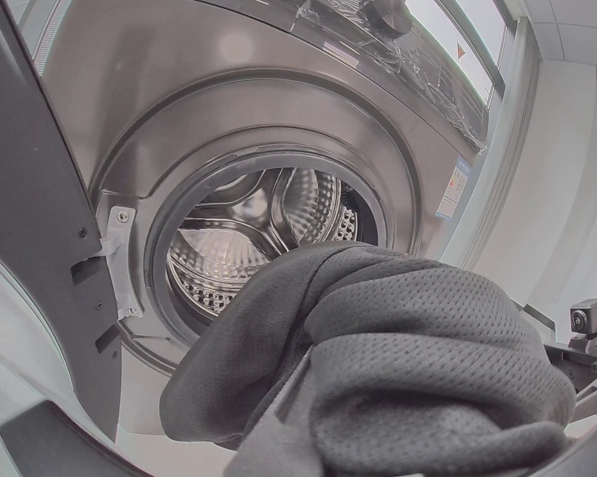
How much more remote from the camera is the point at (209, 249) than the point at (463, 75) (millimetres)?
The front-to-back separation from the point at (463, 75) back to the point at (209, 249) is 305 mm.
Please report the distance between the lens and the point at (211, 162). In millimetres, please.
Seen from the camera, the point at (211, 162) lies at a depth of 177 mm.
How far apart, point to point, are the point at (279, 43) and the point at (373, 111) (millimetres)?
The distance from the point at (279, 43) to the point at (373, 111) is 119 mm.
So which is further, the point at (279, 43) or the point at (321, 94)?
Of the point at (279, 43) and the point at (321, 94), the one with the larger depth is the point at (321, 94).
